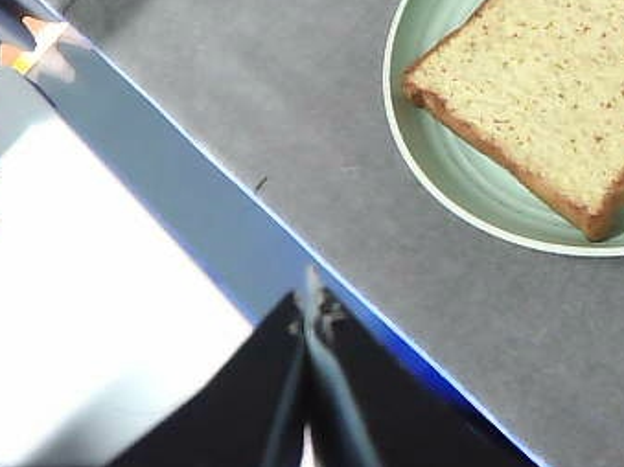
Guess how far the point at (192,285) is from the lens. 427 mm
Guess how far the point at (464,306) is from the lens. 363 mm
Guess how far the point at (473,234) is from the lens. 372 mm
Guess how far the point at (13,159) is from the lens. 509 mm
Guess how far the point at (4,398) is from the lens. 453 mm
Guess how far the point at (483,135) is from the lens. 357 mm
